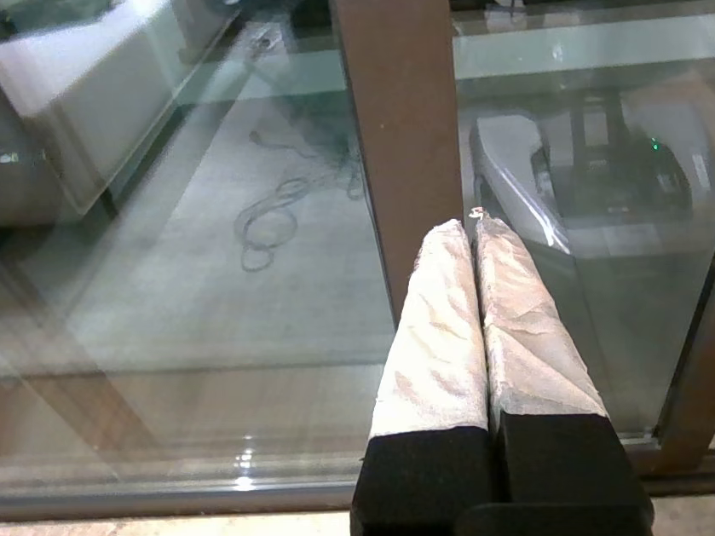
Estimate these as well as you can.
(1) I need to know: is the point at (x=395, y=27) nearer the camera than the point at (x=251, y=483) is?
A: No
B: Yes
Solution: B: Yes
(2) Which is nearer to us in this shot, the point at (x=45, y=483) or the point at (x=673, y=452)?
A: the point at (x=45, y=483)
B: the point at (x=673, y=452)
Solution: B: the point at (x=673, y=452)
(3) How far is the point at (x=263, y=491) from me, looking through this camera?
A: 107.9 centimetres
B: 231.9 centimetres
Solution: A: 107.9 centimetres
